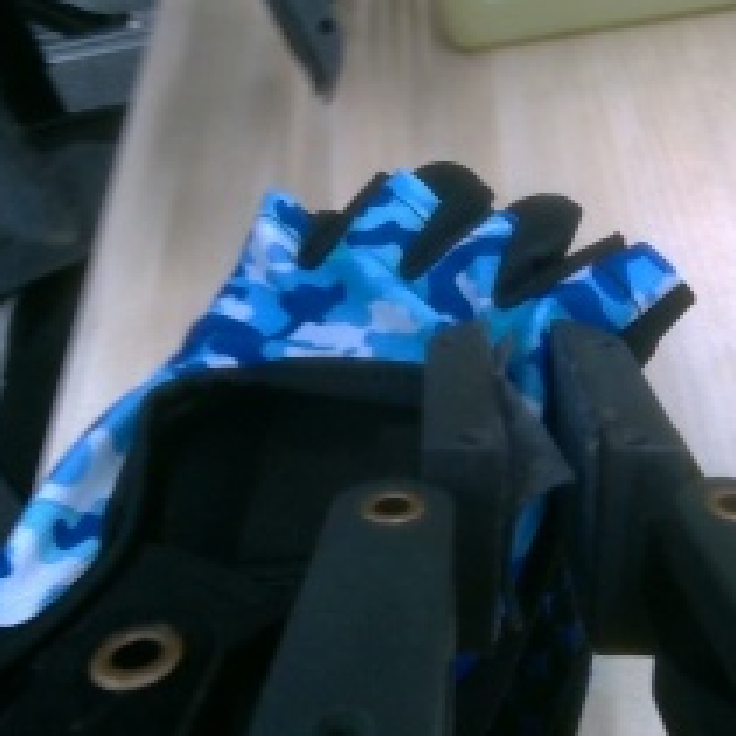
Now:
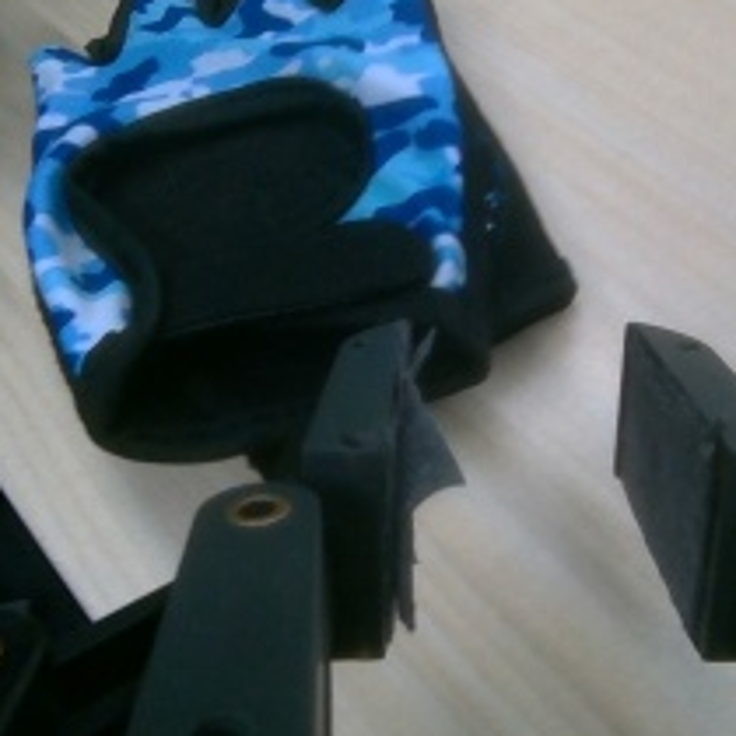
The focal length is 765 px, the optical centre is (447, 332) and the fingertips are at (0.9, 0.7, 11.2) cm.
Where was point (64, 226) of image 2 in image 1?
[118, 447]
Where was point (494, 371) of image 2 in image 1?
out of view
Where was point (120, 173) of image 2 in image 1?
[206, 417]
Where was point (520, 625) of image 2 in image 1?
out of view
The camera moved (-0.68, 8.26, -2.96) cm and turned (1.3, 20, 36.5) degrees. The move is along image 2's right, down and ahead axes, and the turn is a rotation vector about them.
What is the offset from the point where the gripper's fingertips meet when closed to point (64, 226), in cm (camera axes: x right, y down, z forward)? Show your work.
In image 1: (118, 447)
Lens distortion: small
Without the rotation = (118, 447) rotated by (-1.3, -20, -36.5) degrees = (-66, 799)
Shift in y = 799 - 226 = 573 px
Pixels from centre = 799 - 332 = 467 px
Depth = (focal length * move down - pixels from centre * move ahead) / shift = (765 * 8.26 - 467 * (-2.96)) / 573 = (6318.9 - (-1382.32)) / 573 = 7701.22 / 573 = 13.4 cm
Right of the camera = (x - centre x) * depth / focal length = (64 - 447) * 13.4 / 765 = -6.7 cm
Down from the camera = (y - centre y) * depth / focal length = (226 - 332) * 13.4 / 765 = -1.9 cm
Offset = (right, down, depth) - fingertips = (-6.7, -1.9, 13.4) - (0.9, 0.7, 11.2) = (-7.6, -2.6, 2.2) cm
If I closed now, would that point be between the fingertips? no
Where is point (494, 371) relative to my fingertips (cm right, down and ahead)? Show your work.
In image 1: out of view, so can't triangulate
Estimated depth ~ 14.8 cm
Right of the camera = (x - centre x) * depth / focal length = (494 - 447) * 14.8 / 765 = 0.9 cm
Down from the camera = (y - centre y) * depth / focal length = (371 - 332) * 14.8 / 765 = 0.8 cm
Offset = (right, down, depth) - fingertips = (0.9, 0.8, 14.8) - (0.9, 0.7, 11.2) = (0.0, 0.1, 3.6) cm
If I closed now, would that point be between the fingertips? no
